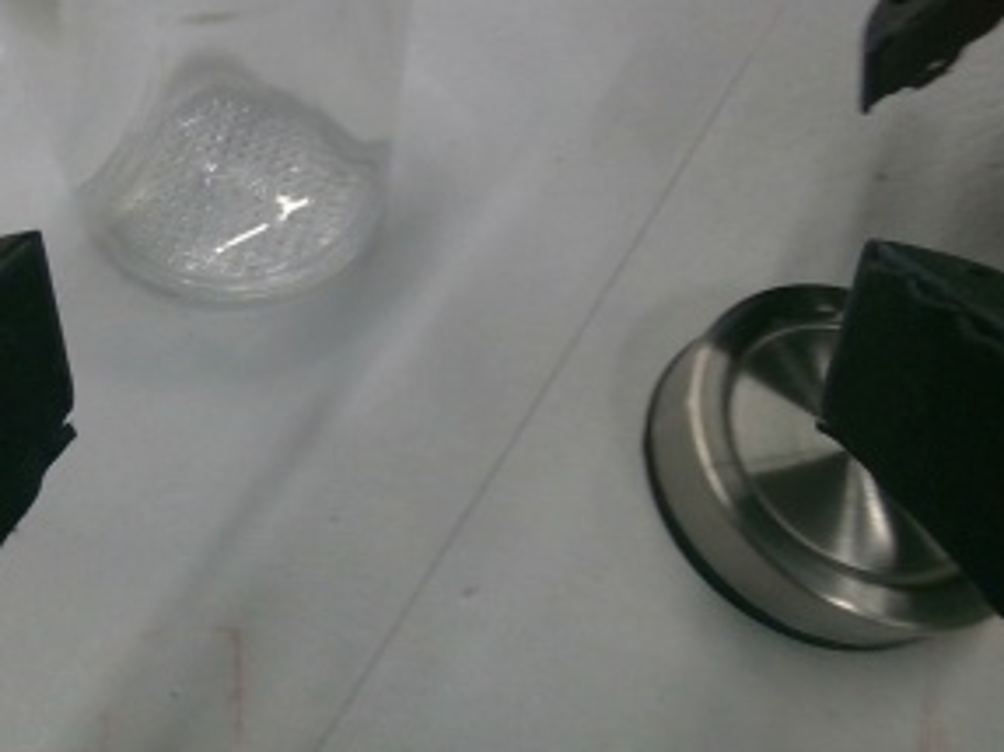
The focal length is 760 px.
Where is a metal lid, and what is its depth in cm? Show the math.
Position in the image: (809, 550)
Endpoints: (718, 325), (861, 643)
Apparent size = √((861 − 718)² + (643 − 325)²) = 349 px
Real size ≈ 6.4 cm
Distance = focal length × real size / apparent size = 760 × 6.4 / 349 = 13.9 cm
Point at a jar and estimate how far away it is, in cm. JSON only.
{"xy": [204, 26], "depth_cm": 21.5}
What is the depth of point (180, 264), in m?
0.176
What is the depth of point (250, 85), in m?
0.205
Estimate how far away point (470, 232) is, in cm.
18.7
